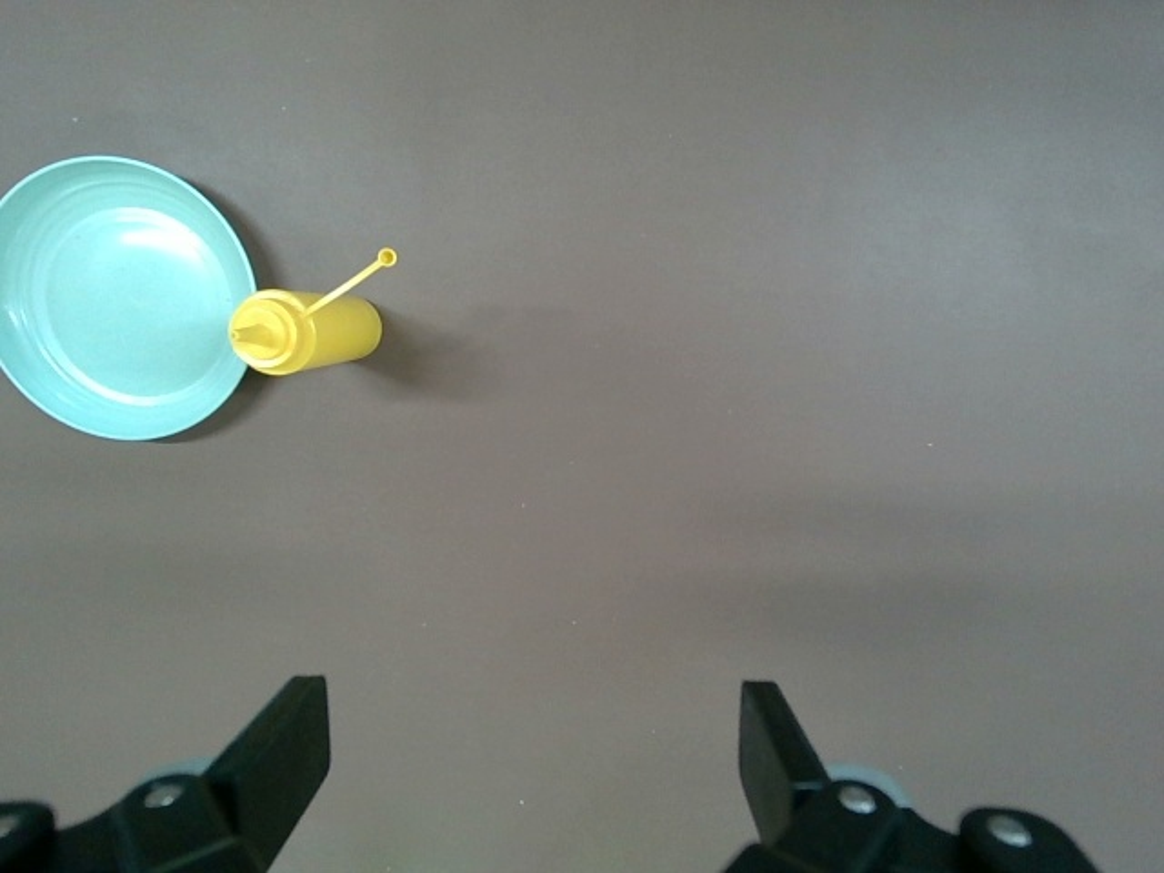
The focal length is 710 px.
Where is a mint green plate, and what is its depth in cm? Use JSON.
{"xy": [128, 273], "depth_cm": 51.2}
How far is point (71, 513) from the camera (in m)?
0.550
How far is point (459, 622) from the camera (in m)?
0.569
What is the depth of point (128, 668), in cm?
57.3
